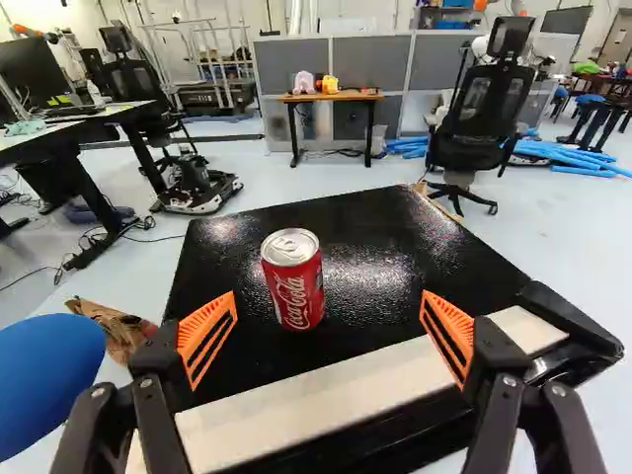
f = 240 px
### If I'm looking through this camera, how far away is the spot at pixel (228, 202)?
roughly 212.8 cm

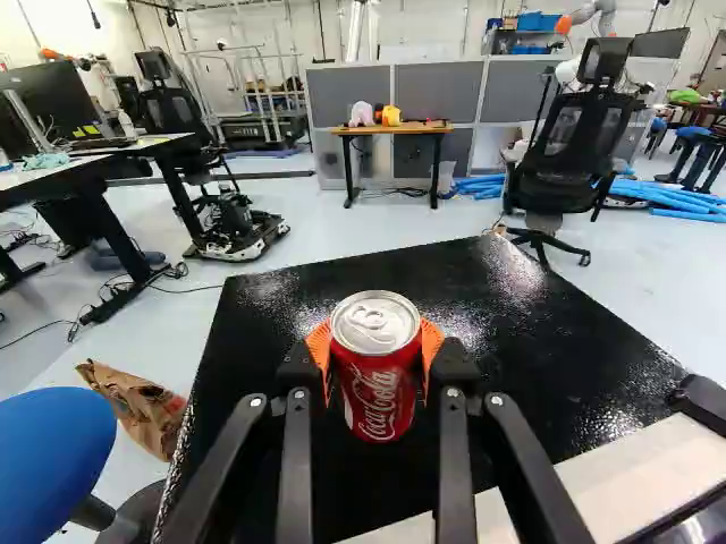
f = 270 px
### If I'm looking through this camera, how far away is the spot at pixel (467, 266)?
roughly 40.7 cm

